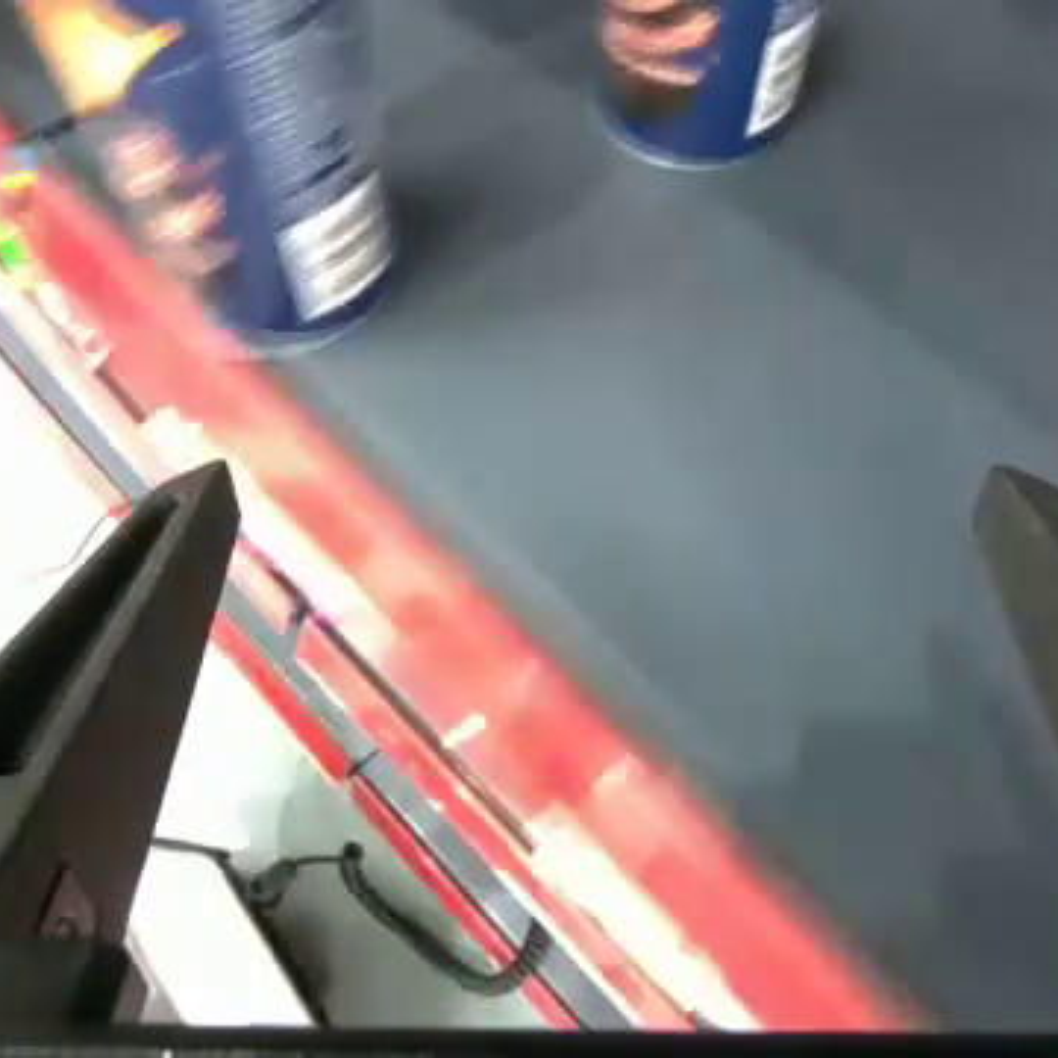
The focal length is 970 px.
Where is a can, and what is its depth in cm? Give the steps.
Position in the image: (703, 57)
Endpoints: (609, 83), (800, 83)
Apparent span = 800 - 609 = 191 px
Real span ≈ 5.8 cm
Depth = focal length * real span / apparent span = 970 * 5.8 / 191 = 29.5 cm
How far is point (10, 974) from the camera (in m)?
0.06
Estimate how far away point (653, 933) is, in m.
0.22
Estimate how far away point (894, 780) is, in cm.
22.1
